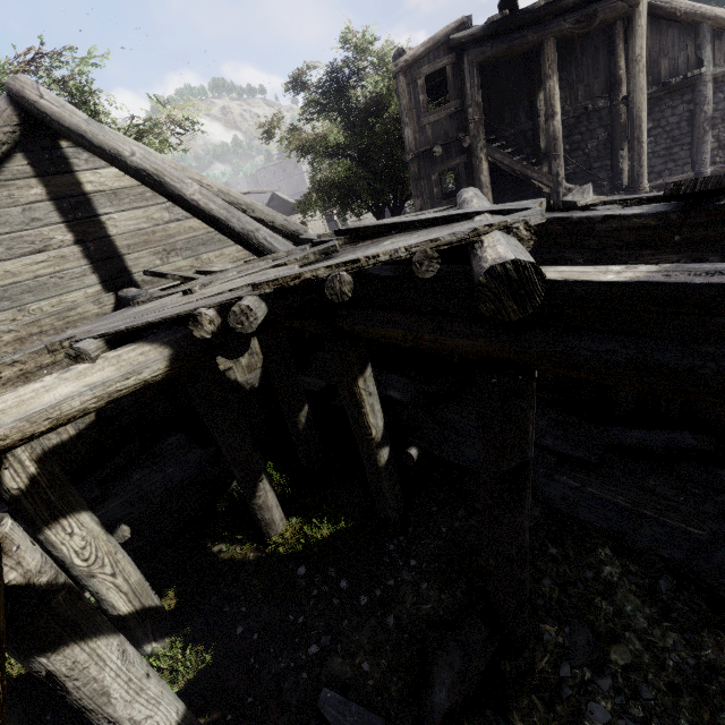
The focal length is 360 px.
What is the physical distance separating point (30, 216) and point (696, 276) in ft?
27.6

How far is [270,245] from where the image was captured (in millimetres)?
5527

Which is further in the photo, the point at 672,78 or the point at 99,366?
the point at 672,78

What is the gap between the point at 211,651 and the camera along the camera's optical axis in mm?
5852

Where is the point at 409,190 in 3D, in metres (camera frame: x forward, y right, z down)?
(23.25, 3.02, -11.01)

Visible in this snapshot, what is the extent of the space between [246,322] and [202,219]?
3673mm

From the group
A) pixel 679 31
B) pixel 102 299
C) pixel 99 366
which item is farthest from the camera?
pixel 679 31

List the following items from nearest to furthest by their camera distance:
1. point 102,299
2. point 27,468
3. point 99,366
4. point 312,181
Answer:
1. point 99,366
2. point 27,468
3. point 102,299
4. point 312,181

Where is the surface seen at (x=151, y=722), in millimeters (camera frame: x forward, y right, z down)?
(3707, -2161, 3678)

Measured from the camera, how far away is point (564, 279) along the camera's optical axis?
103 inches

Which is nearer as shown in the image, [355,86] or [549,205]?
[549,205]

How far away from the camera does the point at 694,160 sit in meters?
12.6

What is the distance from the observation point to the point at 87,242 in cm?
637

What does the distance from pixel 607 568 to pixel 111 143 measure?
34.4ft

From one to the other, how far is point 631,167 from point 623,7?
161 inches

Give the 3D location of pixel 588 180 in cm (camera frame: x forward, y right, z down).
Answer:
(1356, 846, -680)

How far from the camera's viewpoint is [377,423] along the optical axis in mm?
5820

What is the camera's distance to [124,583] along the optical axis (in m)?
5.27

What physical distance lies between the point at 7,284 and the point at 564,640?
34.2 ft

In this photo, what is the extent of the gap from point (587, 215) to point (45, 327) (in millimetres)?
8341

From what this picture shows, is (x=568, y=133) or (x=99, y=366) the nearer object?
(x=99, y=366)

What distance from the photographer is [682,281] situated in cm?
214

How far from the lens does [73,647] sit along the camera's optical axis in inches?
121
